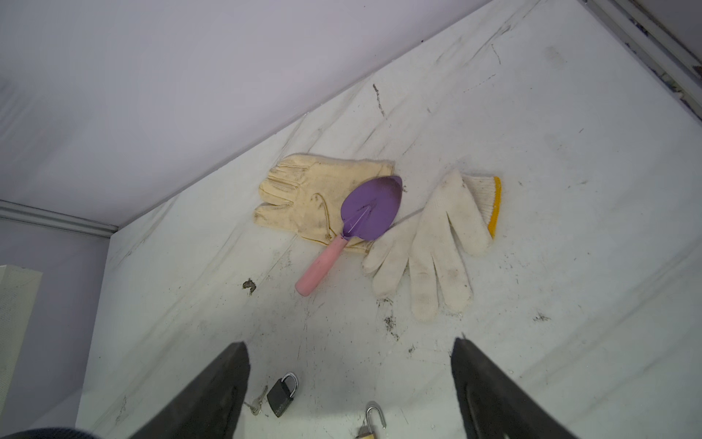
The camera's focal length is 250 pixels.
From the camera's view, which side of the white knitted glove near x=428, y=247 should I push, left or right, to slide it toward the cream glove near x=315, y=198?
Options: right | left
right
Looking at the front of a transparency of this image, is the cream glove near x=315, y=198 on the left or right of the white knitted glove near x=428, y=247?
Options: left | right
left
